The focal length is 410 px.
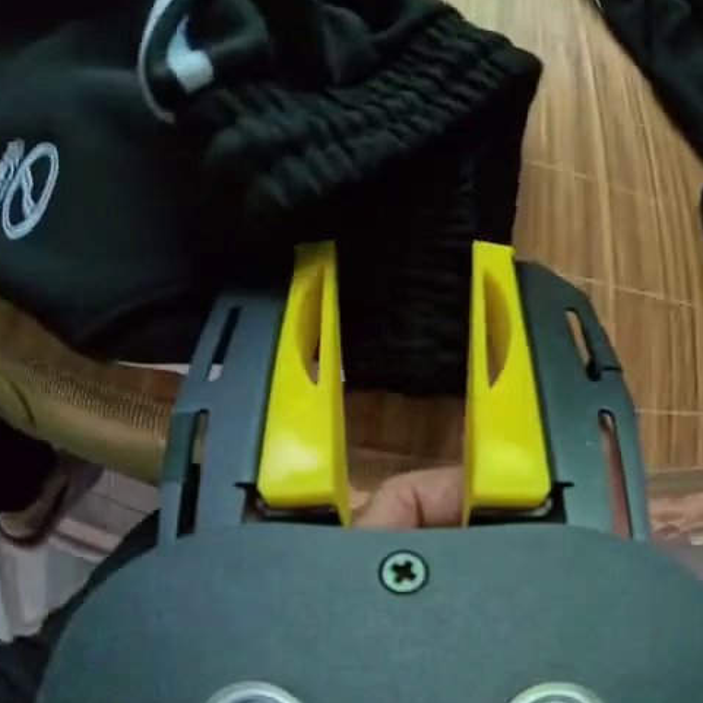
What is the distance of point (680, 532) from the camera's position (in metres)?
0.30

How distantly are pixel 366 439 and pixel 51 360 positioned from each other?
224mm

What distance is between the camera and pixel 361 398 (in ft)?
0.82

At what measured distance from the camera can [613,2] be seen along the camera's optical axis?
0.953ft

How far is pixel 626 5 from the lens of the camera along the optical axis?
0.28m

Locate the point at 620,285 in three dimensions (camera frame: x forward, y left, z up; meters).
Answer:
(0.263, -0.203, 0.043)

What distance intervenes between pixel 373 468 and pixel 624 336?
20.2cm

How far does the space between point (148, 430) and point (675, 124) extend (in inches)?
21.69

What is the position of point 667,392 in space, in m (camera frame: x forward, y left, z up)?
(0.252, -0.234, -0.042)

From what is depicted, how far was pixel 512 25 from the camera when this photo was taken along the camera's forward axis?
0.983 ft

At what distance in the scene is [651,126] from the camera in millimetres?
290

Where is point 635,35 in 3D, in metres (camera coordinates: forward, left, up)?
(0.289, -0.313, 0.343)

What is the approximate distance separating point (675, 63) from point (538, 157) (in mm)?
266

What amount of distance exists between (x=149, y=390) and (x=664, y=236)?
1.356 ft

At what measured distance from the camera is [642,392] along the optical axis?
25.1 centimetres

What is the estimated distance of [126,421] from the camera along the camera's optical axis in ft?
0.83

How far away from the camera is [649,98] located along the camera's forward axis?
296mm

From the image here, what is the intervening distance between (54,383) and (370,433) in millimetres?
222
